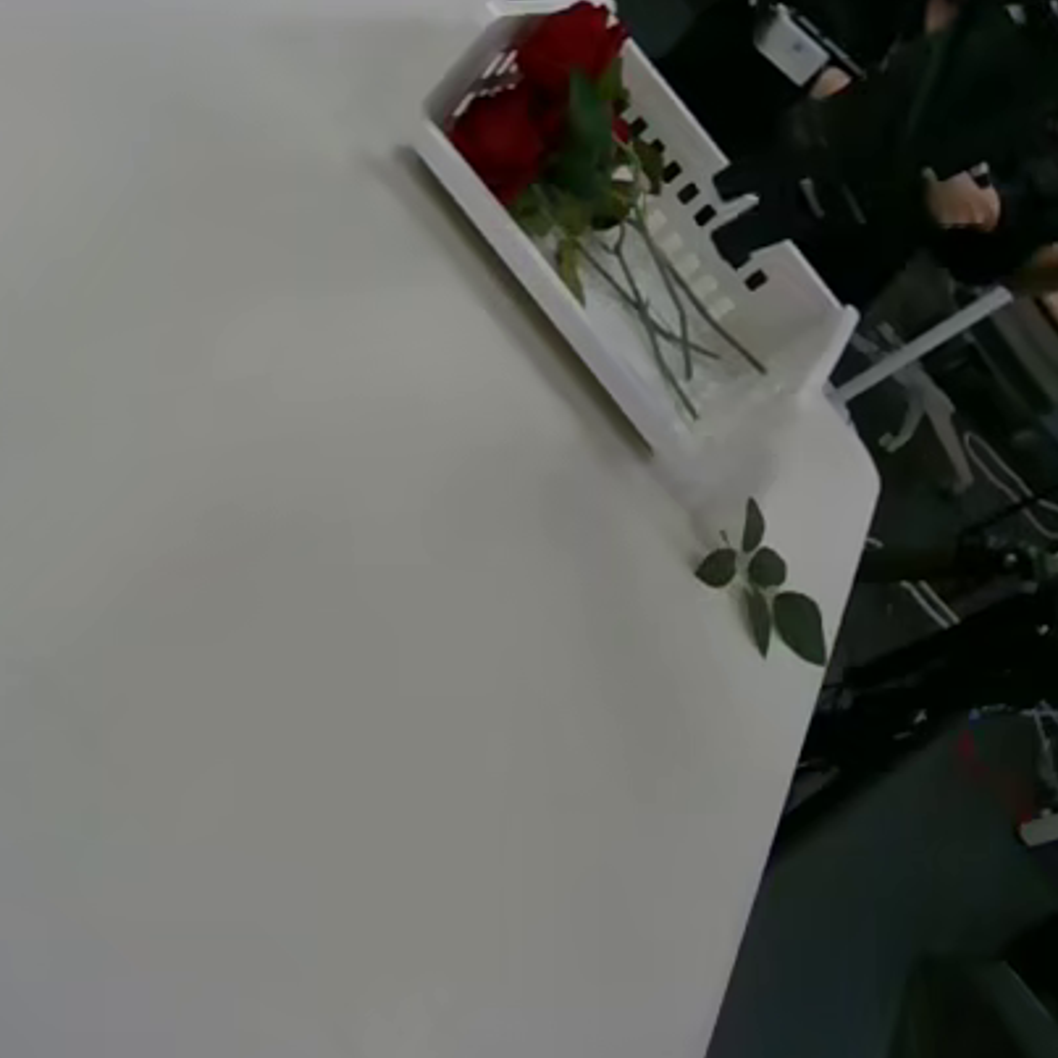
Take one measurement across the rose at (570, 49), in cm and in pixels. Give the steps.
Real size ≈ 6.3 cm
Edge pixels: (542, 21), (600, 79)
Size in pixels = √((600 - 542)² + (79 - 21)²) = 82 px
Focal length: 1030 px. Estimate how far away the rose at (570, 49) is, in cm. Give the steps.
Depth = focal length · real size / size in pixels = 1030 · 6.3 / 82 = 79.1 cm
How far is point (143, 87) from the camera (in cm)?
62.3
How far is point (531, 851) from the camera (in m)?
0.515
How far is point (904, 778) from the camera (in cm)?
245.7
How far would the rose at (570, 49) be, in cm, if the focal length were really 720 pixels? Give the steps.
Depth = focal length · real size / size in pixels = 720 · 6.3 / 82 = 55.3 cm
